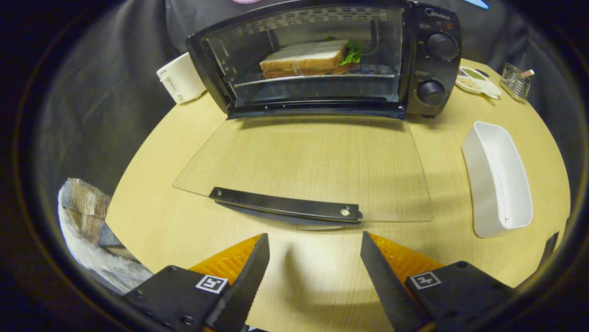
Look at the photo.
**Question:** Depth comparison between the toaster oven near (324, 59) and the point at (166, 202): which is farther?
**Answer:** It's the point at (166, 202).

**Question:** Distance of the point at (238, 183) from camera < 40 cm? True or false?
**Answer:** true

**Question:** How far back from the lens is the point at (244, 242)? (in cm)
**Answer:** Its depth is about 12.9 cm.

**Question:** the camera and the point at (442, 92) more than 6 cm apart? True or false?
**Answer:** true

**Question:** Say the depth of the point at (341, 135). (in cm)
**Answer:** 23.1 cm or so.

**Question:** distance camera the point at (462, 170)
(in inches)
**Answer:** The depth is 5.9 in.

